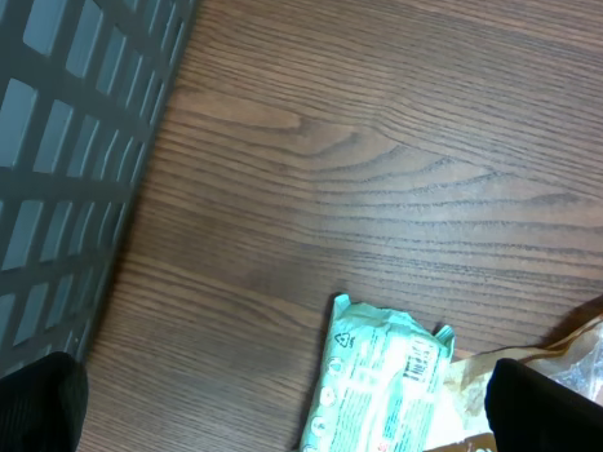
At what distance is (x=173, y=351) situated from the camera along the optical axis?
0.943 feet

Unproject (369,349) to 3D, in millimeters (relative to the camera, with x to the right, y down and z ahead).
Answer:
(42, 76, 261)

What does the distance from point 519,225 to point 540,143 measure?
0.179 feet

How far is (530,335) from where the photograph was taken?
282 mm

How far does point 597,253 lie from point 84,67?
0.310 meters

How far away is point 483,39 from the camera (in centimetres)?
28.0

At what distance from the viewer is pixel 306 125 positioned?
28.4 centimetres

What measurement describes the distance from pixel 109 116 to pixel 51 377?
132 mm

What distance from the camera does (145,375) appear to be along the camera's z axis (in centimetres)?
28.8

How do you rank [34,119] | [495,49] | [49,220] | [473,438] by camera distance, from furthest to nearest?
[495,49]
[473,438]
[49,220]
[34,119]

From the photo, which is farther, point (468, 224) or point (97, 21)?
point (468, 224)

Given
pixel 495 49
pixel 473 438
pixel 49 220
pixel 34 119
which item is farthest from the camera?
pixel 495 49

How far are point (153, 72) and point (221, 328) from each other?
0.168 m

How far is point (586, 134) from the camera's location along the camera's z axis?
0.916 feet

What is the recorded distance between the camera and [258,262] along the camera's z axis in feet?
0.936

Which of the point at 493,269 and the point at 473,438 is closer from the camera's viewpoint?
the point at 473,438

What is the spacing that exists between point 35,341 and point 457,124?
27.0 centimetres

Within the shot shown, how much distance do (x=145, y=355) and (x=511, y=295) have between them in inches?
9.93

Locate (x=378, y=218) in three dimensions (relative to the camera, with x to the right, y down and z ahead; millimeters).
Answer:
(51, -5, 283)

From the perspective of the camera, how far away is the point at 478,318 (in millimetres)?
282

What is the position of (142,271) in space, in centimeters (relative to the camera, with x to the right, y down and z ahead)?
(-11.1, 3.2, 28.7)

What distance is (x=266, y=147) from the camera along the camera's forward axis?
284 millimetres

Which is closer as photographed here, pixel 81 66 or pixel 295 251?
pixel 81 66
